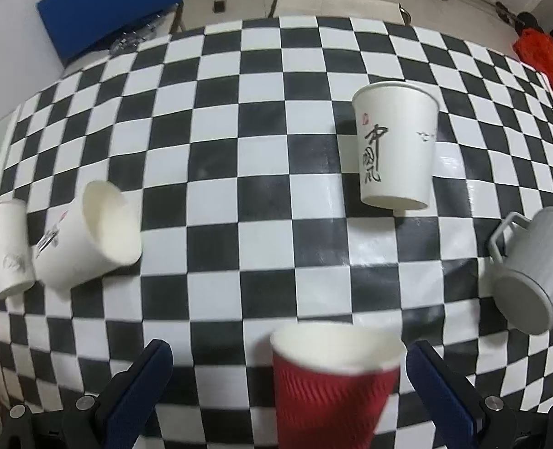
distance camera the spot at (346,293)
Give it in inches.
8.7 inches
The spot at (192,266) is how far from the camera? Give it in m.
0.229 meters
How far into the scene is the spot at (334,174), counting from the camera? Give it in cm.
24.3 centimeters
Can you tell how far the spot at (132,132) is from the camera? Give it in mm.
258 millimeters
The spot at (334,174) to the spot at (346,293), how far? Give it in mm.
103 millimeters
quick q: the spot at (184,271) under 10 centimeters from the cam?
no
